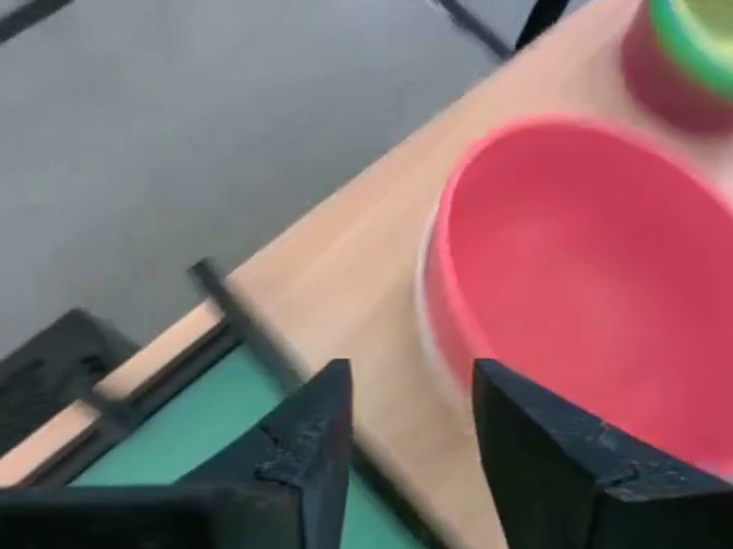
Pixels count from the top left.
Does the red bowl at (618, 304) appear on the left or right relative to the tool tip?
right
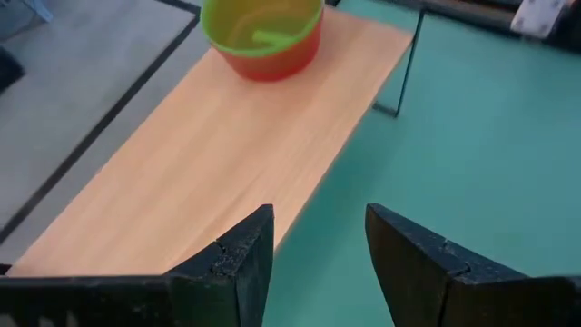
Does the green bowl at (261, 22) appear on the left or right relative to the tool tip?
left
